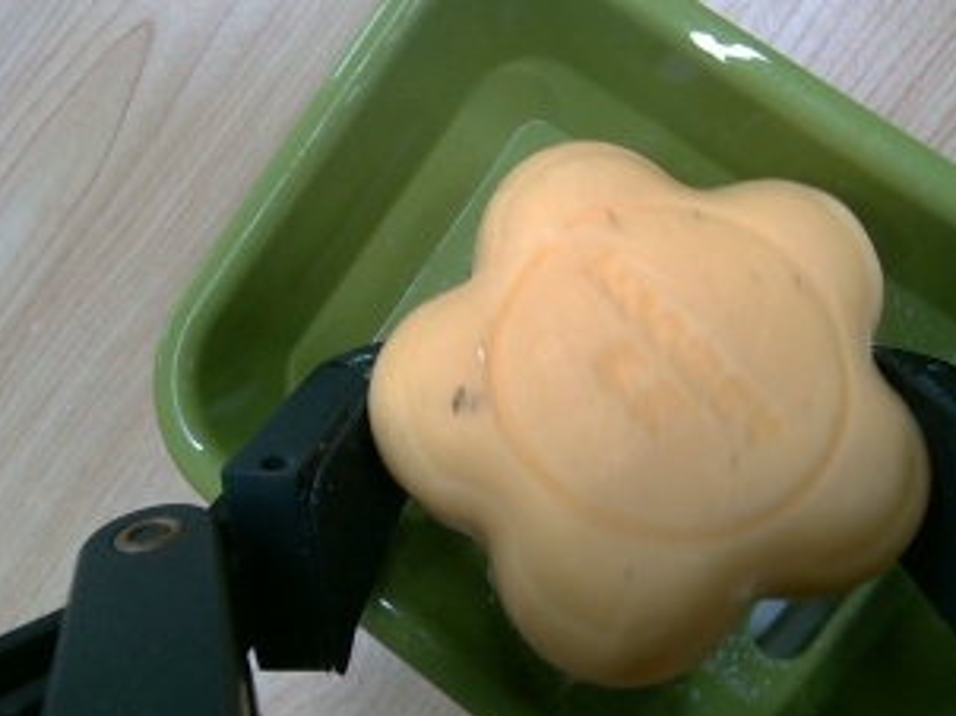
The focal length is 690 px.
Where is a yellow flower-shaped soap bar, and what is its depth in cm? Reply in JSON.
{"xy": [641, 419], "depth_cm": 6.1}
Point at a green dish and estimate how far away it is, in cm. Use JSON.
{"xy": [473, 80], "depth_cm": 10.0}
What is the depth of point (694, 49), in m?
0.09
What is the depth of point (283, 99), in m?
0.13
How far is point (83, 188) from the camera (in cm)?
13.4
